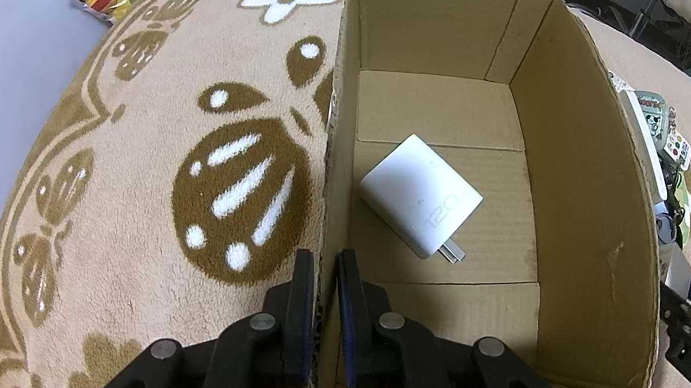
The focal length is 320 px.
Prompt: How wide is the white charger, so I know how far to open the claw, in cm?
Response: 6.1

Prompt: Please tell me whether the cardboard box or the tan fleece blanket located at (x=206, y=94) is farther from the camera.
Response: tan fleece blanket

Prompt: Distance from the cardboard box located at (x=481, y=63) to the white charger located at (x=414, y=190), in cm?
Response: 12.7

